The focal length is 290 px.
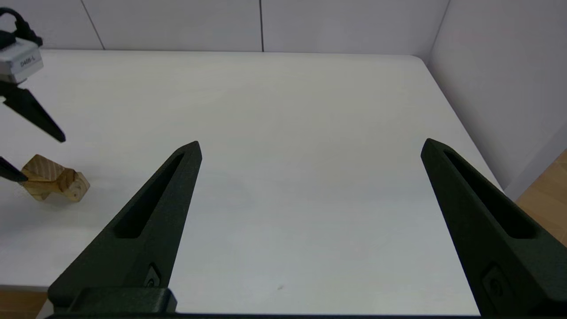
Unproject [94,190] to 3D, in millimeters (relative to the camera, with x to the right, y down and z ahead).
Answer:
(-267, 41, 399)

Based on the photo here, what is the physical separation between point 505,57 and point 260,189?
0.42m

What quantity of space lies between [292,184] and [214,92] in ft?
0.98

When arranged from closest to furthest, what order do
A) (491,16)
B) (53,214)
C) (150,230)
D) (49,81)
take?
1. (150,230)
2. (53,214)
3. (491,16)
4. (49,81)

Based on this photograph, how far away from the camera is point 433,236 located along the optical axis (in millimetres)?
345

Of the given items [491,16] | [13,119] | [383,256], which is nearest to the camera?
[383,256]

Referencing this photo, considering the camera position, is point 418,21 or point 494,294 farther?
point 418,21

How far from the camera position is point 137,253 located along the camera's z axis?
7.2cm

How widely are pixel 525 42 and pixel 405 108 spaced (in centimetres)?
19.5

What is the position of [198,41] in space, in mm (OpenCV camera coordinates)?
(-208, -290, 692)

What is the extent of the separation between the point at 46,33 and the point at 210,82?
44.8cm

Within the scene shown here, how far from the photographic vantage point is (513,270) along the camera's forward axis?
2.83 inches

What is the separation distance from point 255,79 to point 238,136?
0.20m

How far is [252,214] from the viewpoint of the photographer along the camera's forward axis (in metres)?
0.37

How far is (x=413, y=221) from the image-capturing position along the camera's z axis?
36.1 centimetres

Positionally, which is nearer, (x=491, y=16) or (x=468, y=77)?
(x=491, y=16)

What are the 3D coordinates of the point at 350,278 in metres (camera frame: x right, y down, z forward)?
(0.071, 0.127, 0.310)

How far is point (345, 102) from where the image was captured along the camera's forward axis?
1.857 ft

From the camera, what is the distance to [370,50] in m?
0.69

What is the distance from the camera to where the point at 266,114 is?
53.5 centimetres

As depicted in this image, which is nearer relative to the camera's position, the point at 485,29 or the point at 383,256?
the point at 383,256

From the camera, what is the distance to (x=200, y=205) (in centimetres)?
38.1

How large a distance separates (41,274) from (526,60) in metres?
0.66
